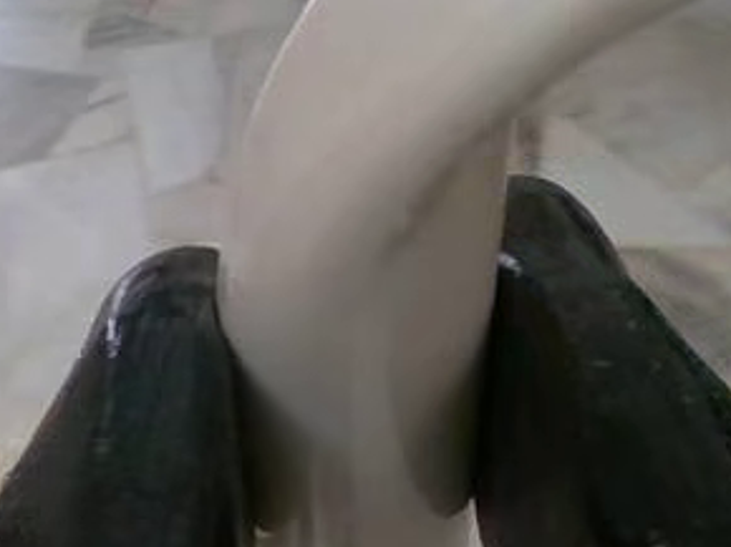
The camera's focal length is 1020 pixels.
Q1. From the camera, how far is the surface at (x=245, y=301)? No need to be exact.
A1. 0.07 metres

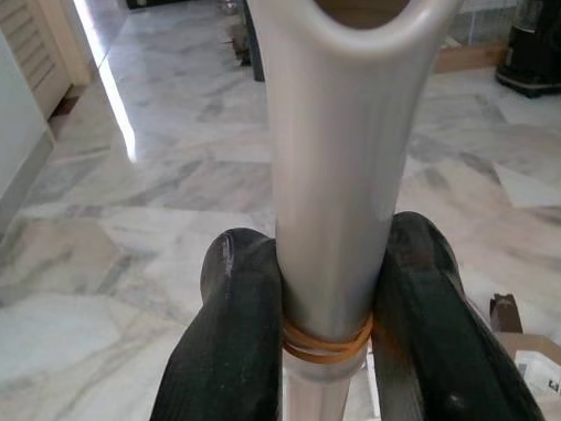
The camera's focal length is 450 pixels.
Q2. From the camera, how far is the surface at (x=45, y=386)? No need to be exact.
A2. 0.93 metres

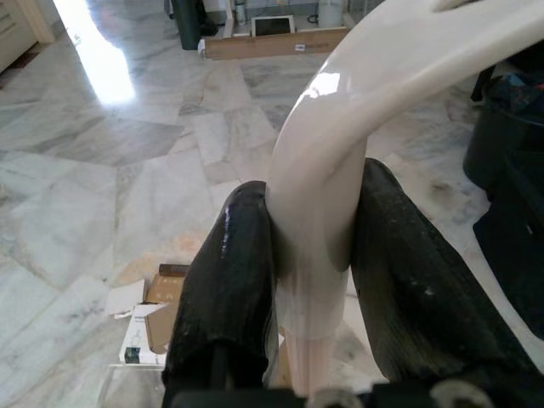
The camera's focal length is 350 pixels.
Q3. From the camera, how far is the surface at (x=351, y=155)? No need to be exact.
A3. 0.06 metres

